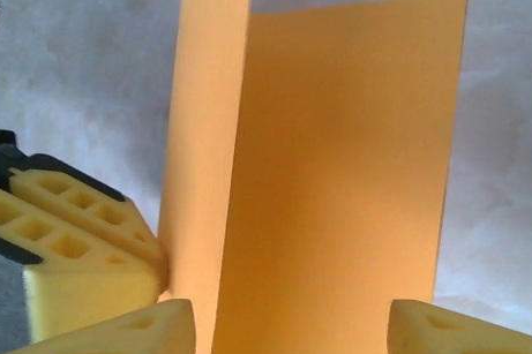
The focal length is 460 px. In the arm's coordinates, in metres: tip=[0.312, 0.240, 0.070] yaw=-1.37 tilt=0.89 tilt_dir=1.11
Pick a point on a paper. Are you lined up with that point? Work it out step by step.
Paper: at (311, 120)
Spot straight below the gripper: (429, 276)
Gap right in the picture ~ -0.045 m
Gap up in the picture ~ 0.051 m
Picture right, in the arm's axes = (cos(yaw), sin(yaw)) = (cos(-1.37), sin(-1.37)) = (0.199, -0.980)
Picture up, in the arm's axes = (-sin(yaw), cos(yaw)) = (0.980, 0.199)
Move = gap right * picture right + gap up * picture up = -0.045 * (0.199, -0.980) + 0.051 * (0.980, 0.199) = (0.041, 0.054) m
Goal = tip + move = (0.312, 0.240) + (0.041, 0.054) = (0.353, 0.294) m
Distance to move = sqrt(0.041**2 + 0.054**2) = 0.068 m
Lined up (within 0.02 m)? 0.068 >= 0.02, so no
